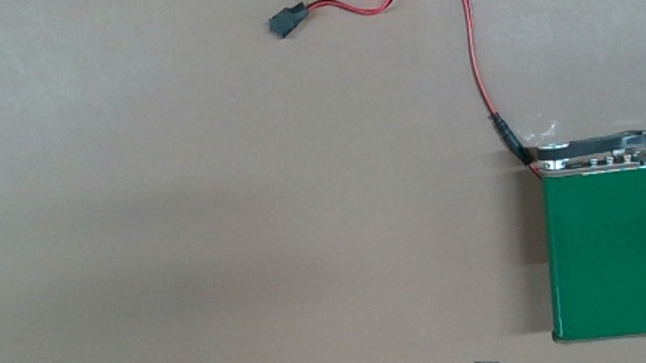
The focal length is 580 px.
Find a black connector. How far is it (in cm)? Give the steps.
Pixel: (287, 18)
Edges: (273, 32), (303, 3)
Size in the image = √((303 − 273)² + (32 − 3)²) = 42 px
Physical size ≈ 3.9 cm
Distance from the camera = focal length × physical size ÷ size in the image = 580 × 3.9 ÷ 42 = 53.9 cm
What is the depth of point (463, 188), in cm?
57.3
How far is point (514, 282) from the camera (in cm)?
58.3
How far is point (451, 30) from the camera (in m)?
0.553
